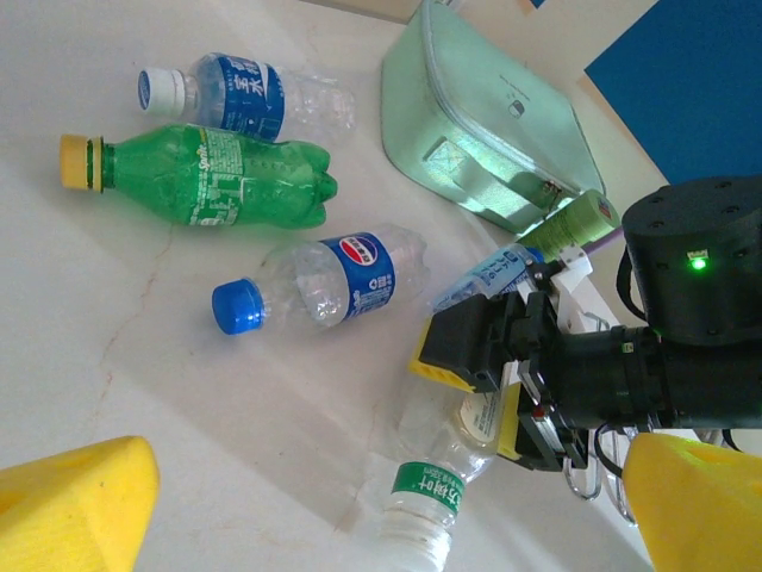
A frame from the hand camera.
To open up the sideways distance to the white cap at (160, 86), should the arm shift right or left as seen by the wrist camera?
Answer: Right
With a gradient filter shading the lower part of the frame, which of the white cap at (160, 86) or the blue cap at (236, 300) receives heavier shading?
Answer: The blue cap
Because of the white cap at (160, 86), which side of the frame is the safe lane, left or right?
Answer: Right
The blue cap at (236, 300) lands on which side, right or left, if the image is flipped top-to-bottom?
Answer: Left
